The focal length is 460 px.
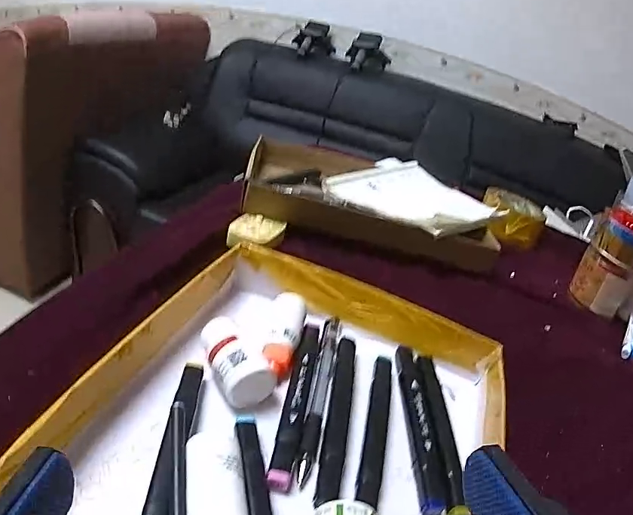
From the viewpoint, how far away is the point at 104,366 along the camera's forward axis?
0.739ft

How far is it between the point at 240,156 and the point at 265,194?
116.8 cm

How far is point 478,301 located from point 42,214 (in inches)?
50.72

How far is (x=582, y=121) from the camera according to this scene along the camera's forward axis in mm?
1566

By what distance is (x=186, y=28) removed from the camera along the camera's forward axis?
1.62m

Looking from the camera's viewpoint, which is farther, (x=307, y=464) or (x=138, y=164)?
(x=138, y=164)

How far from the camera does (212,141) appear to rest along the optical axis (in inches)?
61.89

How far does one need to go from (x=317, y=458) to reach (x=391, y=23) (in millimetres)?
1743

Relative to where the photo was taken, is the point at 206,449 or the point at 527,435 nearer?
the point at 206,449

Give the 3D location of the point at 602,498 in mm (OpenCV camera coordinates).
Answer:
(229, 174, 274)

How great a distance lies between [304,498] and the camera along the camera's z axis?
22.7cm

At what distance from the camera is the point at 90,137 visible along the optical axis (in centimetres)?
128.6

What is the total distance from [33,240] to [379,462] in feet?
4.50

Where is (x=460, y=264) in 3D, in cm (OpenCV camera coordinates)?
(16.5, 0.5, 51.8)

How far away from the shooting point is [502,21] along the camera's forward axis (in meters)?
1.51

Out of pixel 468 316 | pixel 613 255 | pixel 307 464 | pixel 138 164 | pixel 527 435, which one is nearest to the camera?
pixel 307 464

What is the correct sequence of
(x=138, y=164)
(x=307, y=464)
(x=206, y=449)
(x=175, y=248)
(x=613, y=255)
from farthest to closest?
(x=138, y=164) > (x=613, y=255) > (x=175, y=248) > (x=307, y=464) > (x=206, y=449)

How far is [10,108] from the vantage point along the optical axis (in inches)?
40.35

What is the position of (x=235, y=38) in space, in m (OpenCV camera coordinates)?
(-0.318, -0.937, 1.803)

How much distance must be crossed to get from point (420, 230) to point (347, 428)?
0.916ft

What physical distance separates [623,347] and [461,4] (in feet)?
4.97

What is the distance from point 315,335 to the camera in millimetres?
338

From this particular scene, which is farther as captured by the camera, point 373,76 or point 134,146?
point 373,76
